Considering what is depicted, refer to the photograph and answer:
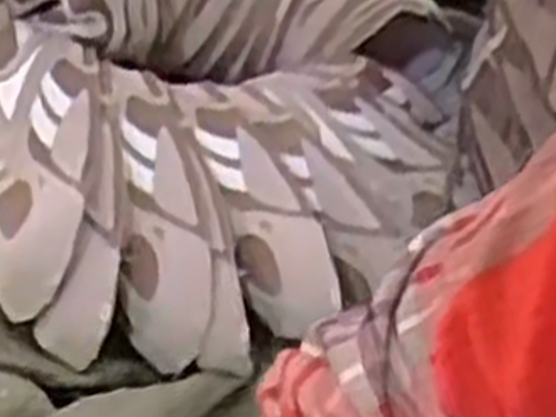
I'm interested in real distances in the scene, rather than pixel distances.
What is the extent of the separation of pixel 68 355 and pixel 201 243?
115 mm

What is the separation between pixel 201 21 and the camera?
1059mm

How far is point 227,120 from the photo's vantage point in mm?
933

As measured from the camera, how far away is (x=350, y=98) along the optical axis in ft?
3.389

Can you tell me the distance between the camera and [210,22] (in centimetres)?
106.5

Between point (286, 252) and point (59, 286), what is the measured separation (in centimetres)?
15.6

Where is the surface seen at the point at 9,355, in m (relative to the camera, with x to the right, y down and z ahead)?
(-0.172, 0.094, 0.836)

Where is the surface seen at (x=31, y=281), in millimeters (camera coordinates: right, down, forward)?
(-156, 46, 828)

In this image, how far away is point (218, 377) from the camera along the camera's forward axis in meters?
0.868

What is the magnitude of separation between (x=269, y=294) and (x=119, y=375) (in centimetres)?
11.2

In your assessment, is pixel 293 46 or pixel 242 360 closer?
pixel 242 360

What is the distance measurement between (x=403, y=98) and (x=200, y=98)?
7.98 inches

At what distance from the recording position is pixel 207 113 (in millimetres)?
939

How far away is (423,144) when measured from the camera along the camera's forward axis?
104.9 centimetres

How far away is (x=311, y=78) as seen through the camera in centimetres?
102.0

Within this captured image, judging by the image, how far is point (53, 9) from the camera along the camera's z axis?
957 mm

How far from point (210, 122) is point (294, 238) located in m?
0.107

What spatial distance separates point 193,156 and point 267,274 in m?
0.103

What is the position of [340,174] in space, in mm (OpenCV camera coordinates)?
(44, -24, 952)
